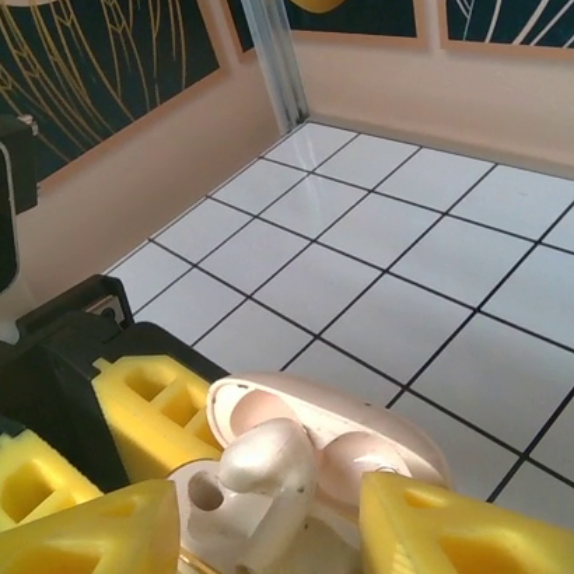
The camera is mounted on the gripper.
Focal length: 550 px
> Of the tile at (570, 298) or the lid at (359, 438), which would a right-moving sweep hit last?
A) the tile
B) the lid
A
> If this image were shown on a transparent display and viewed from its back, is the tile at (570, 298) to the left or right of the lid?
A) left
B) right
A
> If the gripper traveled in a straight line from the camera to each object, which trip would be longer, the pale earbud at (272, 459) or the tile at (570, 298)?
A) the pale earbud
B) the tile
B
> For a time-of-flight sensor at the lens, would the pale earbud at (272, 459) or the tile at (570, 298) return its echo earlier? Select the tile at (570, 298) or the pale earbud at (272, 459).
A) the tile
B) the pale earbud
B
